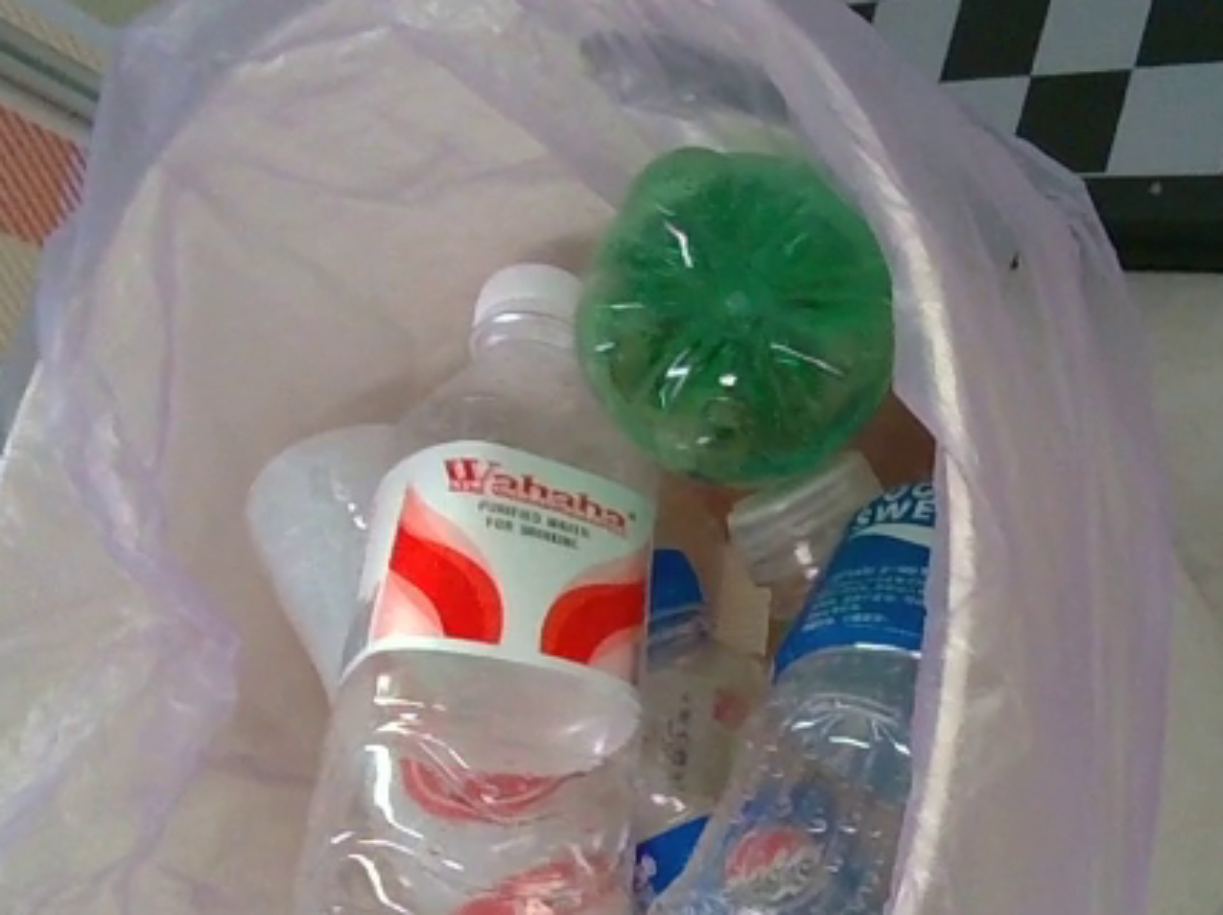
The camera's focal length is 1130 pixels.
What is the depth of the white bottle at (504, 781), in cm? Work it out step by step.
Physical span: about 6.2 cm
Endpoints: (324, 771), (628, 788)
Span in pixels = sqrt((628 - 324)^2 + (788 - 771)^2) = 304 px
Distance from the camera = focal length * physical span / span in pixels = 1130 * 6.2 / 304 = 23.0 cm
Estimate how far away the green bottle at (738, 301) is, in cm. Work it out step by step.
Physical span: about 6.0 cm
Endpoints: (722, 481), (752, 154)
Span in pixels = sqrt((752 - 722)^2 + (481 - 154)^2) = 328 px
Distance from the camera = focal length * physical span / span in pixels = 1130 * 6.0 / 328 = 20.7 cm
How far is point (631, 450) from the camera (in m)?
0.25
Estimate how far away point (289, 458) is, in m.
0.30
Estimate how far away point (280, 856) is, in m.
0.32
